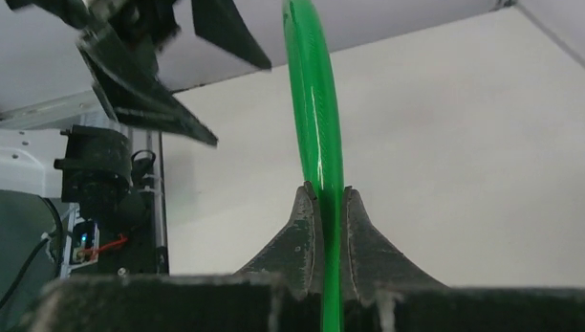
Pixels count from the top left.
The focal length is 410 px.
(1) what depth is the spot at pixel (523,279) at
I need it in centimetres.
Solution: Approximately 44.9 cm.
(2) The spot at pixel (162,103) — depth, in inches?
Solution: I'd say 12.2 in.
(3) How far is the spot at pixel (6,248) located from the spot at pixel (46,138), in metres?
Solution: 0.218 m or so.
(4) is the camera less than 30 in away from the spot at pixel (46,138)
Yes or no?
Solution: Yes
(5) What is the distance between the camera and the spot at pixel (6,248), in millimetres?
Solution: Roughly 596 mm from the viewpoint.
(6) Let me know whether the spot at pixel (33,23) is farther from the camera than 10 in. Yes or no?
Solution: Yes
